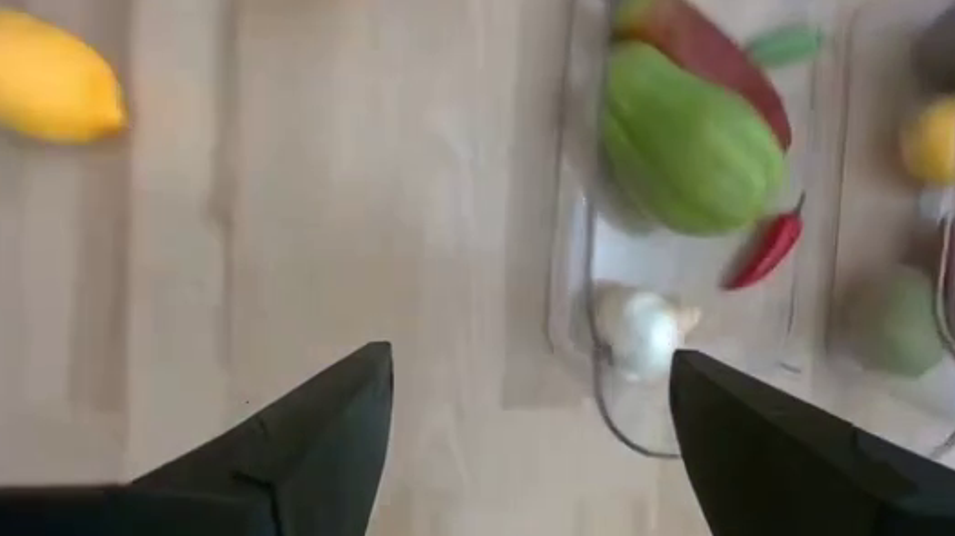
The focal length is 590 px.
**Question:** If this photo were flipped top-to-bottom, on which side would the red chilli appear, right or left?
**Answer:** Right.

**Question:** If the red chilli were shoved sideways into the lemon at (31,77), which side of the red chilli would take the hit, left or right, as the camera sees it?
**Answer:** Left.

